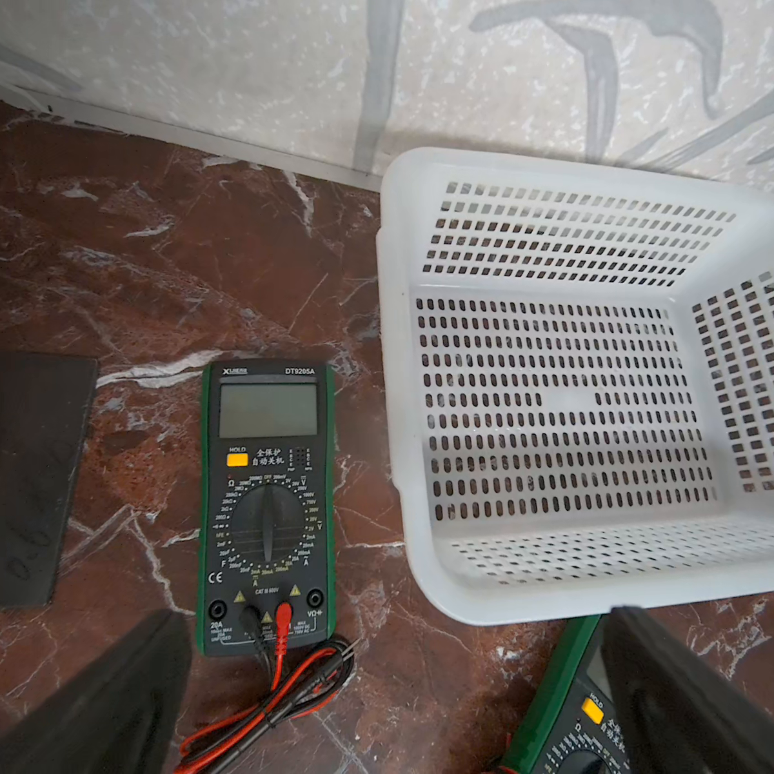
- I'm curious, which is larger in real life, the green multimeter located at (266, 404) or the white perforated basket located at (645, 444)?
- the white perforated basket
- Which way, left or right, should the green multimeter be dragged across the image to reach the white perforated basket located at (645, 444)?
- right
